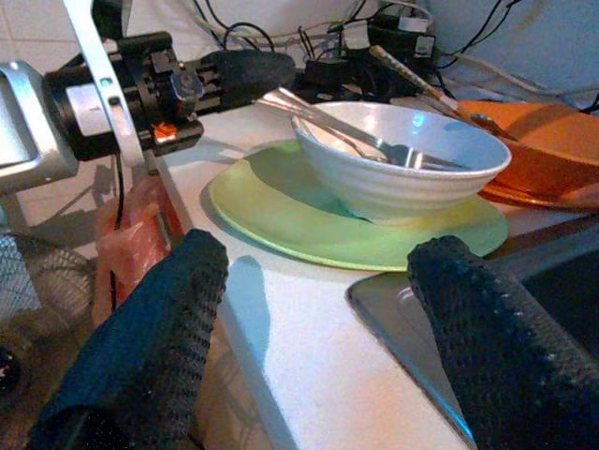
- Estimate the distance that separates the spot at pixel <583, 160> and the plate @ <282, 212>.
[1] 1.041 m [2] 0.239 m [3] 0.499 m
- [2] 0.239 m
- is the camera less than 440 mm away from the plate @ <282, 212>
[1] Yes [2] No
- [1] Yes
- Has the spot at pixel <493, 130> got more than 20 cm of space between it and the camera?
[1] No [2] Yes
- [2] Yes
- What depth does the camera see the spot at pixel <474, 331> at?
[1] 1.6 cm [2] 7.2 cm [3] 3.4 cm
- [2] 7.2 cm
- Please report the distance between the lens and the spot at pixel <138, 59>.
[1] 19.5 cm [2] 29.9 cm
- [1] 19.5 cm
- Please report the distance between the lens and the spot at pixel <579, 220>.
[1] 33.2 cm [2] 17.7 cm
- [1] 33.2 cm
